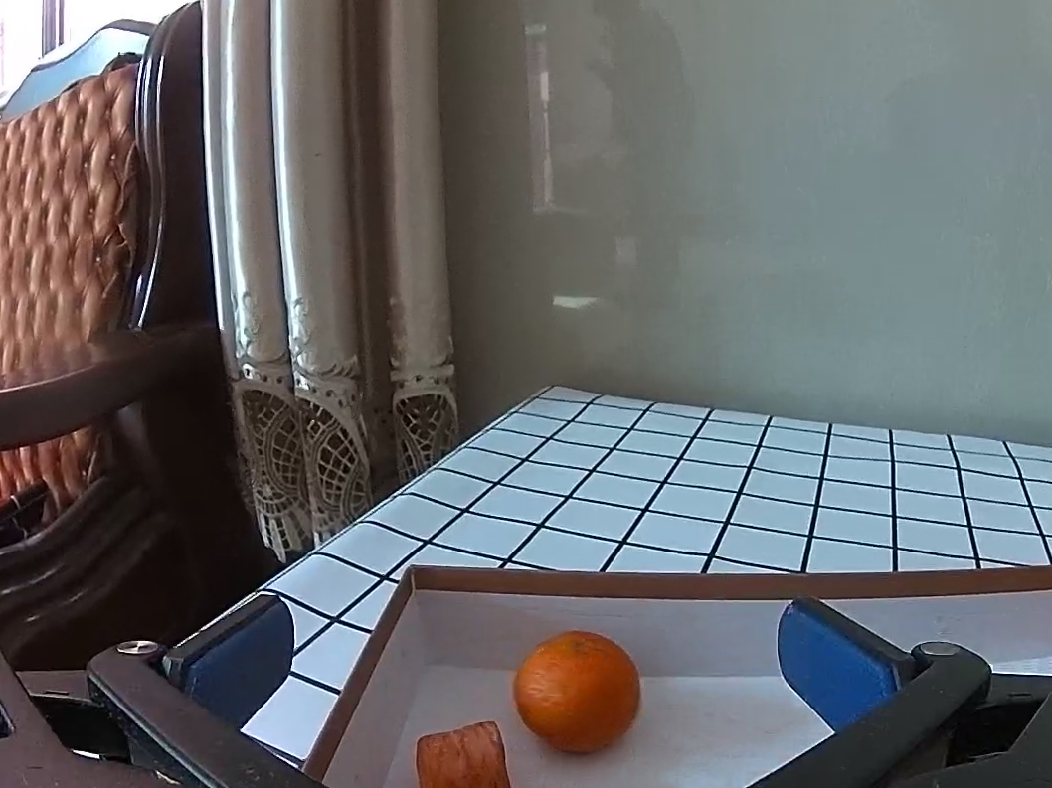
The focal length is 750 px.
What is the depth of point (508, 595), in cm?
27.3
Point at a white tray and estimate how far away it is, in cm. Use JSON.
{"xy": [718, 721], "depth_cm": 25.1}
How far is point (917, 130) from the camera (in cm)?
48.3
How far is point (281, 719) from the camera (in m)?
0.257
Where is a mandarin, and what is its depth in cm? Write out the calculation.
Pixel: (575, 691)
Endpoints: (536, 734), (622, 648)
Span in pixels = √((622 − 536)² + (734 − 648)²) = 122 px
Actual span ≈ 4.1 cm
Distance = focal length × actual span ÷ span in pixels = 750 × 4.1 ÷ 122 = 25.2 cm
